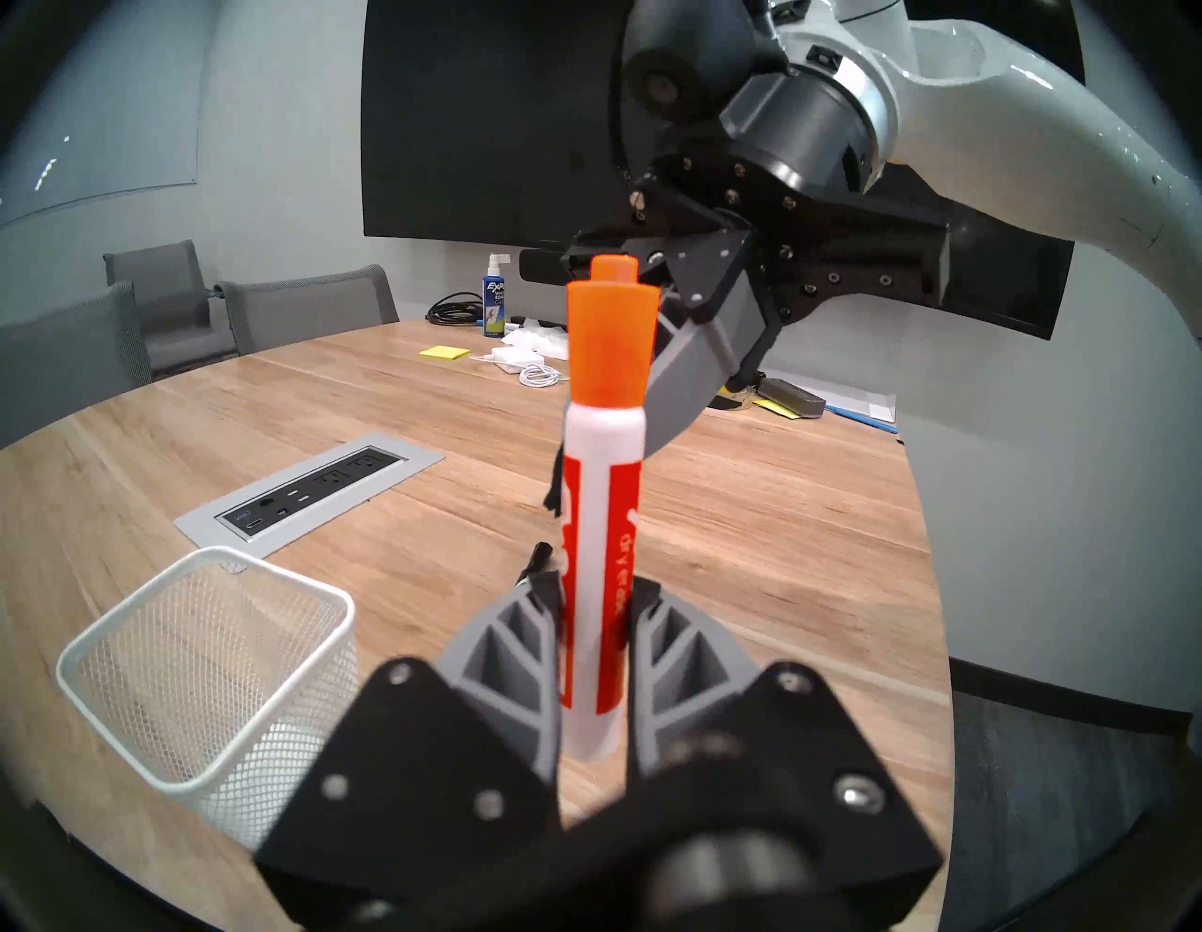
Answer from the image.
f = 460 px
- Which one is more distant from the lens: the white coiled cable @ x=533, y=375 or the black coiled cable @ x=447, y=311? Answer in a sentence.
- Measured from the camera, the farther of the white coiled cable @ x=533, y=375 and the black coiled cable @ x=447, y=311 is the black coiled cable.
